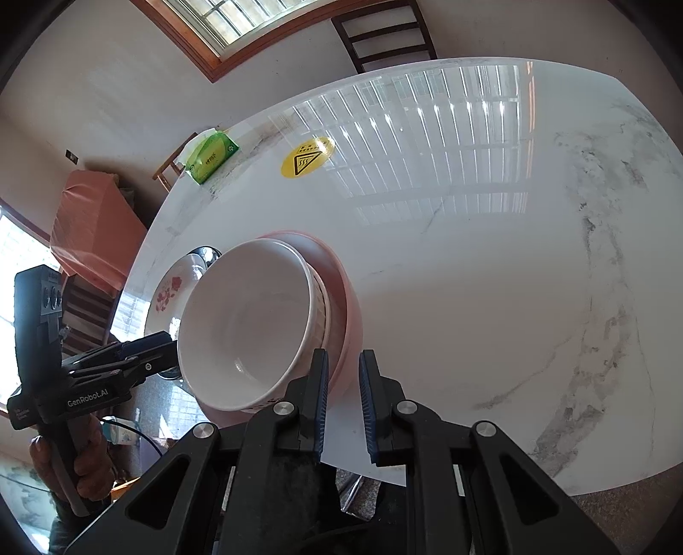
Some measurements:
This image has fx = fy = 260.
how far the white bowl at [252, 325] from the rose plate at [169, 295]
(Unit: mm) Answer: It's about 275 millimetres.
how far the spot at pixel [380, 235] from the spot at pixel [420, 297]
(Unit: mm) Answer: It's about 78 millimetres.
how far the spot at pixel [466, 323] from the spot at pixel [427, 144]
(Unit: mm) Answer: It's about 229 millimetres.
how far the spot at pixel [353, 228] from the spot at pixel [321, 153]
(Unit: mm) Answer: It's about 176 millimetres.
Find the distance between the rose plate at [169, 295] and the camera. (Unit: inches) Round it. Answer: Looks like 14 inches.
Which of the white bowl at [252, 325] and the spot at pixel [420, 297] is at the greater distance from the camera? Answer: the spot at pixel [420, 297]
